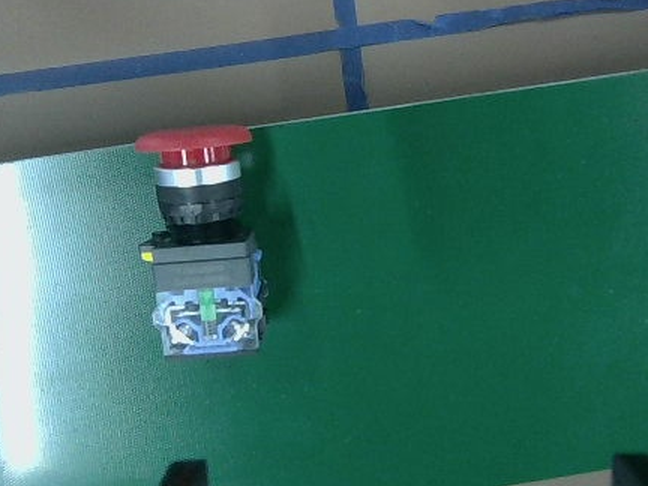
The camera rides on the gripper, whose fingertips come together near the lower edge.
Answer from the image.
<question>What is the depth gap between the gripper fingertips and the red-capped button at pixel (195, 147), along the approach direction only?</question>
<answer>81 millimetres.</answer>
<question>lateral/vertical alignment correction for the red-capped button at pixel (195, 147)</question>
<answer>65 millimetres to the left and 74 millimetres up.</answer>
